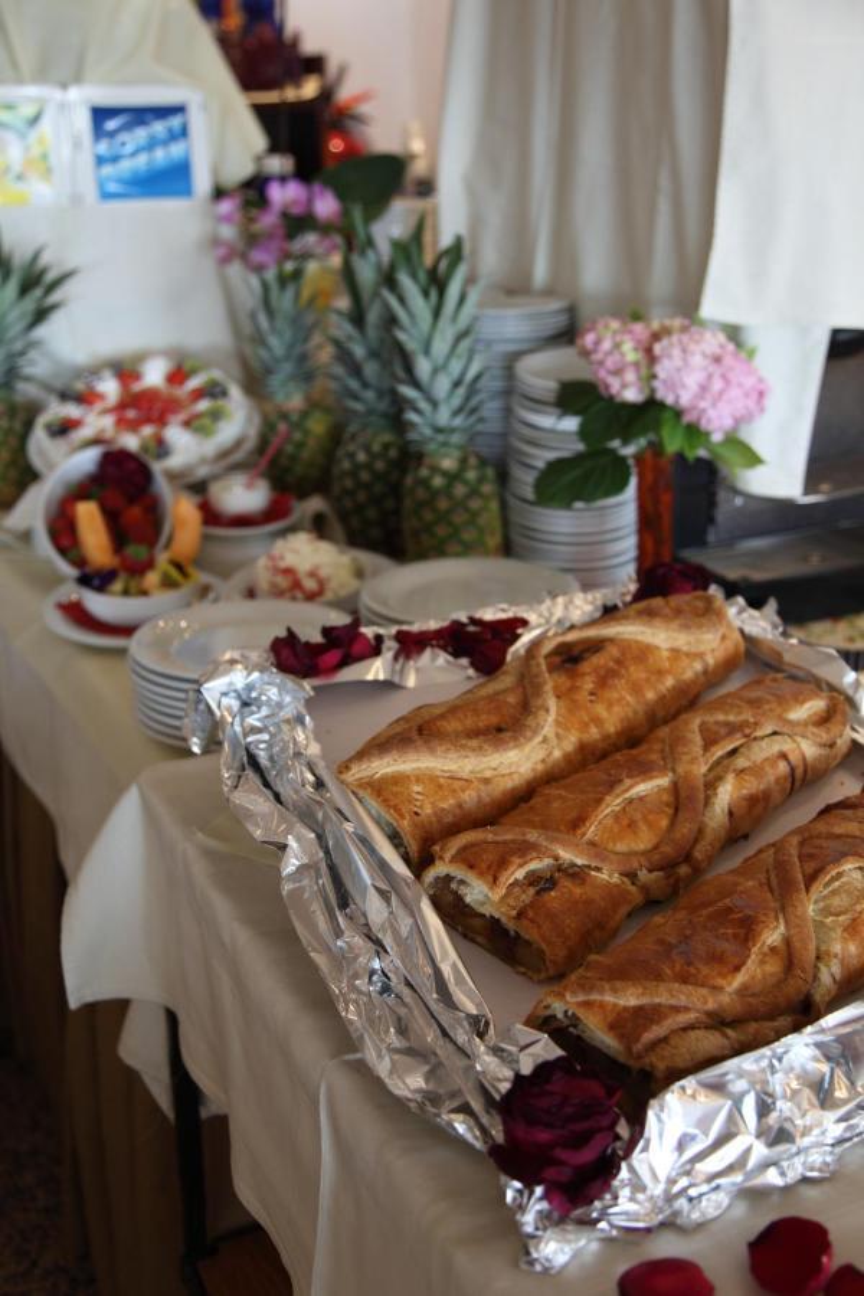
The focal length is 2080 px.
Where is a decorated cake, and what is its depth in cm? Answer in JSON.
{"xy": [149, 414], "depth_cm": 238.4}
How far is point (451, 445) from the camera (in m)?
2.089
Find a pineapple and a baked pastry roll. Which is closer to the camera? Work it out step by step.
Pineapple: pixel (367, 405), depth: about 221.9 cm
Baked pastry roll: pixel (632, 825), depth: about 138.0 cm
Compare the depths: 138.0 < 221.9
Answer: baked pastry roll
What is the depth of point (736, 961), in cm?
125.7
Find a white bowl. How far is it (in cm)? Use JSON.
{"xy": [344, 602], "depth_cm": 195.3}
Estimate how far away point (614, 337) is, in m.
1.784
